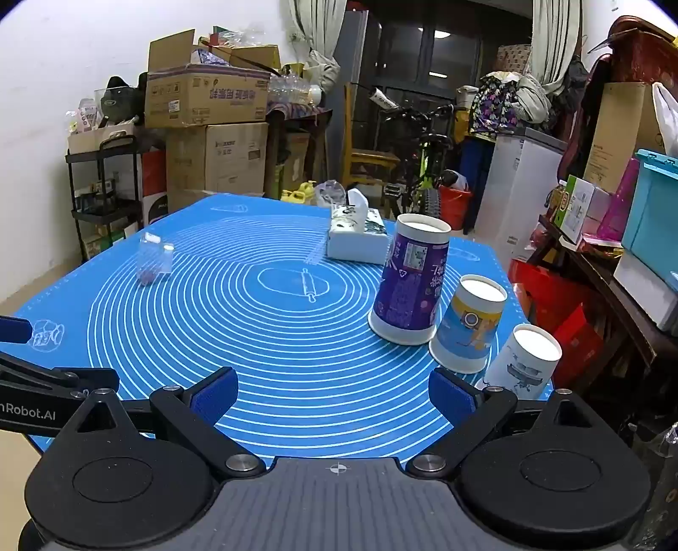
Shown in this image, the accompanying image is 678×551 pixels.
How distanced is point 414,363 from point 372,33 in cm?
304.6

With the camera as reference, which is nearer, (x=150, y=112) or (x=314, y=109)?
(x=150, y=112)

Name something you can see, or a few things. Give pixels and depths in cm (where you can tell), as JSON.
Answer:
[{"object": "tall purple cup", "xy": [412, 284], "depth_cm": 30.3}, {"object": "small white cup", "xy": [523, 360], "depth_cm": 22.2}, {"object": "tissue box", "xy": [357, 239], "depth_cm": 46.7}, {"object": "clear plastic cup", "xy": [154, 258]}]

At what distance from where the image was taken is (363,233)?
0.463 m

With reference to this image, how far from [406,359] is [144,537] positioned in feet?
0.994

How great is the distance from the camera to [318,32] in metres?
1.497

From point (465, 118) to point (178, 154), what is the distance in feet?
6.421

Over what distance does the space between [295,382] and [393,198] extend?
117.3 cm

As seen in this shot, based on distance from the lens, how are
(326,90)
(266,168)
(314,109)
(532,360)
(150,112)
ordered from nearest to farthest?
(532,360) < (150,112) < (266,168) < (314,109) < (326,90)

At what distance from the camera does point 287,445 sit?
0.217 m

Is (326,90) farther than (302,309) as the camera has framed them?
Yes

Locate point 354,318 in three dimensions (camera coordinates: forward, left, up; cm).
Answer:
(36.5, -1.8, -2.4)

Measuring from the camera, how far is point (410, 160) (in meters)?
1.536

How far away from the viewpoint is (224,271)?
418mm

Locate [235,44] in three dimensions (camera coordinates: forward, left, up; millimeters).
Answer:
(1319, 599, 1466)

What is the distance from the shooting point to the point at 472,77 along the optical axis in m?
2.342

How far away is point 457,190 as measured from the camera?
2032 mm

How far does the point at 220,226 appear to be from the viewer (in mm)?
555
